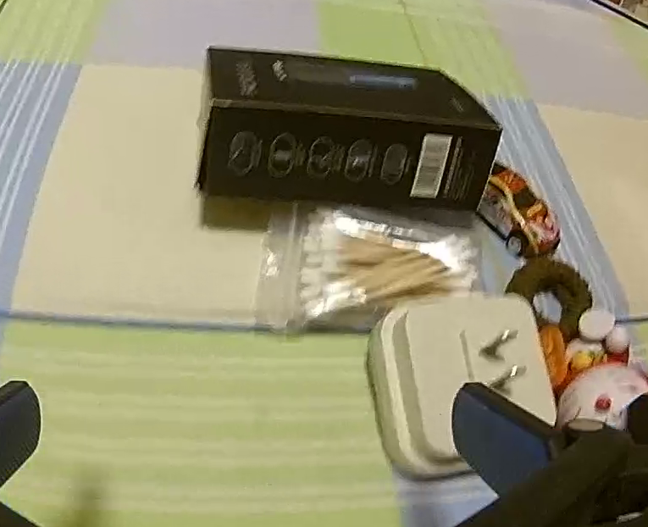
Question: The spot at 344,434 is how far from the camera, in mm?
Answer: I'd say 229 millimeters.

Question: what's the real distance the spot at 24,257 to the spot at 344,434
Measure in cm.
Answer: About 14.9 centimeters, straight-line.

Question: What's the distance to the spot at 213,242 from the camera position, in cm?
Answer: It's 27.3 centimeters away.

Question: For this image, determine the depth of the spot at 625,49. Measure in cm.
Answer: Roughly 50.6 centimeters from the viewpoint.

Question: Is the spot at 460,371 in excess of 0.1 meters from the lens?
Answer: Yep

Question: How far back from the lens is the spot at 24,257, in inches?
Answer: I'd estimate 9.7 inches.

